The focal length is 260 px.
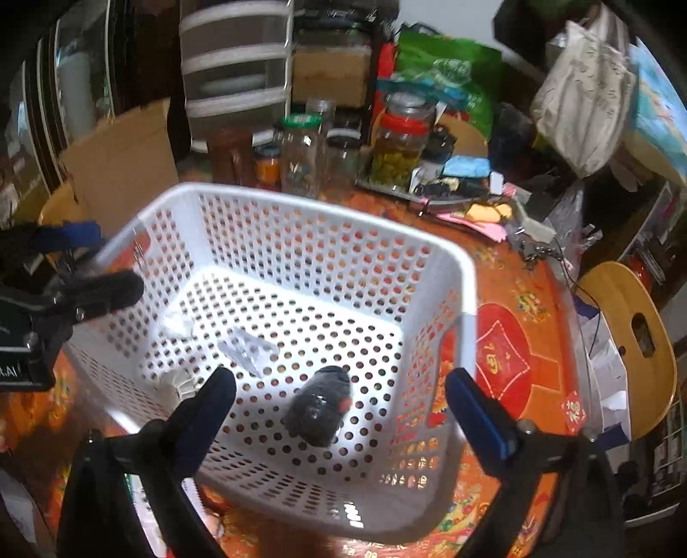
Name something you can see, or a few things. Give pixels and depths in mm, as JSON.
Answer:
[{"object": "dark knitted roll", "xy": [320, 412], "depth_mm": 196}, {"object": "white perforated basket", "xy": [326, 215], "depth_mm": 218}]

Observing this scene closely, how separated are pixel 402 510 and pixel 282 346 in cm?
19.2

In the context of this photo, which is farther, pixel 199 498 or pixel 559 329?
pixel 559 329

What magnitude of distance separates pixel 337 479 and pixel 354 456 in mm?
25

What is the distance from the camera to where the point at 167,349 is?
0.236m

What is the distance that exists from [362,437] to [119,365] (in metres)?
0.245

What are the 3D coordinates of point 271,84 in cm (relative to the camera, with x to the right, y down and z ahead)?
(-13.4, -41.2, 38.3)

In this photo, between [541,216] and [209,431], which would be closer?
[209,431]

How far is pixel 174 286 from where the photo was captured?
26.8 centimetres

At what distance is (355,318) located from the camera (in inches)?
11.07

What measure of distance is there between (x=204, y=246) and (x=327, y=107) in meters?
0.343

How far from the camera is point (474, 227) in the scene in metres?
0.392

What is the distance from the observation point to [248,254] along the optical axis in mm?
282

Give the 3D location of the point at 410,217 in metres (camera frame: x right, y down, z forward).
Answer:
(0.120, -0.131, 0.425)

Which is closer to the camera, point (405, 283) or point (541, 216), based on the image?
point (405, 283)

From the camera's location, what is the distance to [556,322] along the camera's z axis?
0.311 meters

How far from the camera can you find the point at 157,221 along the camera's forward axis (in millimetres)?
215

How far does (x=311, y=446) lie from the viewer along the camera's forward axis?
0.198 metres
